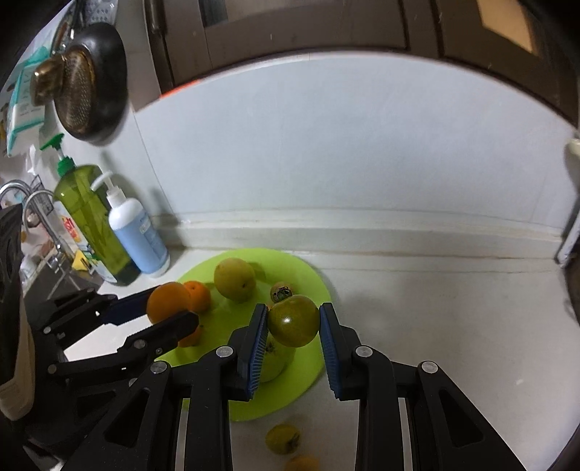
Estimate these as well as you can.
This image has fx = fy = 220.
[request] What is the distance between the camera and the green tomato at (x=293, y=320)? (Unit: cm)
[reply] 10.8 cm.
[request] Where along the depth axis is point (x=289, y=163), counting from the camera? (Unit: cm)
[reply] 24.7 cm.
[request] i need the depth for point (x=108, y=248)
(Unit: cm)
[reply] 27.2 cm.
